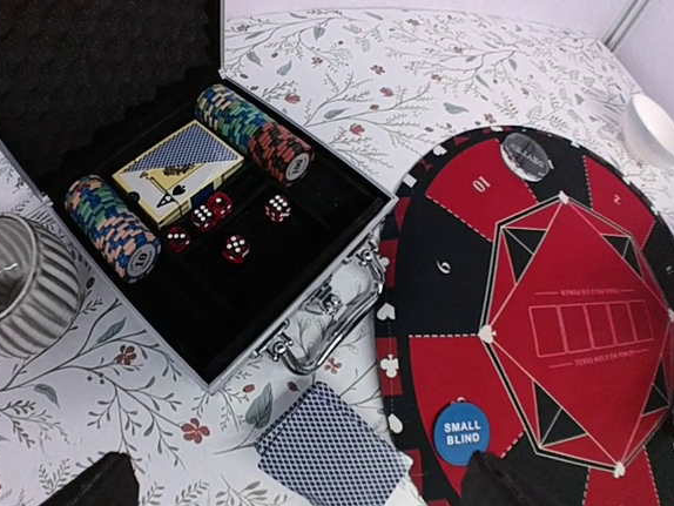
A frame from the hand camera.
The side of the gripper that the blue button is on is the right.
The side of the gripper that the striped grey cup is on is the left.
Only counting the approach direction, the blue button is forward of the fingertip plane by 0.132m.
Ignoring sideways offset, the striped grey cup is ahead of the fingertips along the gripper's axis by 0.186m.
